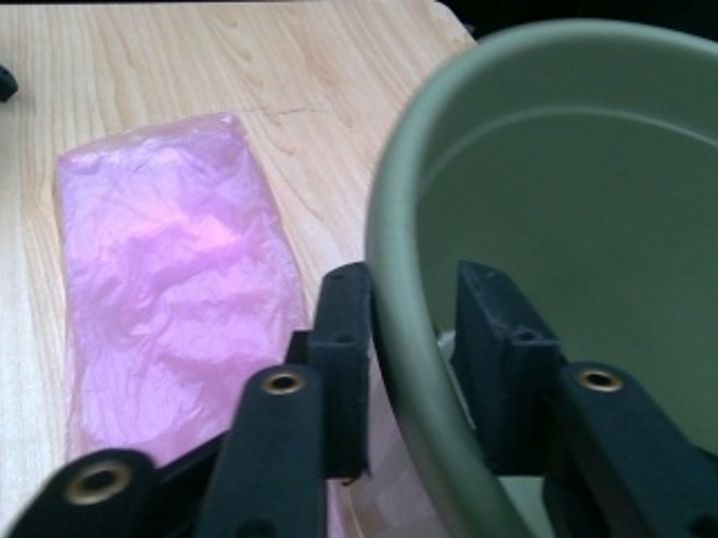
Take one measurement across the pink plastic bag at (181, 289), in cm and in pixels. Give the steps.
Physical size: about 13.2 cm
Endpoints: (67, 293), (298, 285)
Size in the image = sqrt((298 - 67)^2 + (293 - 285)^2) = 231 px
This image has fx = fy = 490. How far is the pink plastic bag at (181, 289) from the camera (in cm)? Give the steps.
Distance from the camera = focal length * physical size / size in the image = 490 * 13.2 / 231 = 28.0 cm
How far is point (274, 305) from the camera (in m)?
0.30
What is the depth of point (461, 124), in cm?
17.4
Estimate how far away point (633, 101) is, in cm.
19.8
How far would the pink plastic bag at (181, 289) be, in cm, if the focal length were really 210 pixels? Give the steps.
Distance from the camera = focal length * physical size / size in the image = 210 * 13.2 / 231 = 12.0 cm
